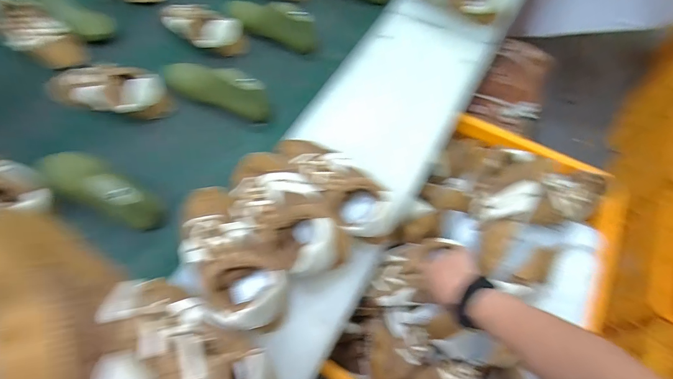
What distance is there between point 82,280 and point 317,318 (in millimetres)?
364

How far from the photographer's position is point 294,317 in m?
0.483

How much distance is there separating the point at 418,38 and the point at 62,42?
0.826 m

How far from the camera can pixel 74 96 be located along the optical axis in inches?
27.23

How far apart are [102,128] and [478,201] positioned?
2.386 ft

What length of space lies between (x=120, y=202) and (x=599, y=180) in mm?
821

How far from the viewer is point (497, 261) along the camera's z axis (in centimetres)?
52.7

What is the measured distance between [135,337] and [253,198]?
32.5 cm

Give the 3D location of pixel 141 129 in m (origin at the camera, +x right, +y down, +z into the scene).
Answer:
(-0.397, -0.122, 0.715)

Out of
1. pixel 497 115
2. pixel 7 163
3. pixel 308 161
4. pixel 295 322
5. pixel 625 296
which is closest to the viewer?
pixel 295 322

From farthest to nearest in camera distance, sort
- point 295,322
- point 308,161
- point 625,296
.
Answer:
point 625,296 → point 308,161 → point 295,322

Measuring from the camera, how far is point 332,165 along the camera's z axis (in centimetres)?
54.5

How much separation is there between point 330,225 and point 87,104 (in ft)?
1.877

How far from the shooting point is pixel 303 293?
1.636 feet

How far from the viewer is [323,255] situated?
0.437m

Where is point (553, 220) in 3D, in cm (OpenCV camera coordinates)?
(39.8, 5.8, 63.3)

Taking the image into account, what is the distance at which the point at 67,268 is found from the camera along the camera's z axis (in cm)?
17.2

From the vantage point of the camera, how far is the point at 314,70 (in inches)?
29.99

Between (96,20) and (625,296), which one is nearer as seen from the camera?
(96,20)

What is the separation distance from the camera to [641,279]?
0.964 meters

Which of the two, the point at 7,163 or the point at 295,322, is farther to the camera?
the point at 7,163

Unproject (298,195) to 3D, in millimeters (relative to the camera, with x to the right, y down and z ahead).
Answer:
(-52, 8, 480)

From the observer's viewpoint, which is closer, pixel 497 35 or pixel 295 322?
pixel 295 322
